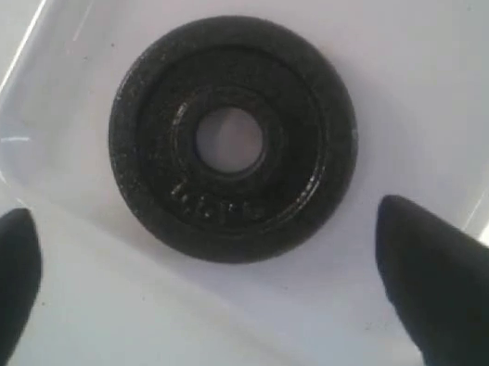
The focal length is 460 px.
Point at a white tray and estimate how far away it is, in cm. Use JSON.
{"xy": [33, 58], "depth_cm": 18.5}
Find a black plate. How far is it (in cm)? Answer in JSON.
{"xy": [234, 135], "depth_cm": 17.6}
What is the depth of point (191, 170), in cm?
16.8
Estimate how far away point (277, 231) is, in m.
0.165
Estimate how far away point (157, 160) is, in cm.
16.8
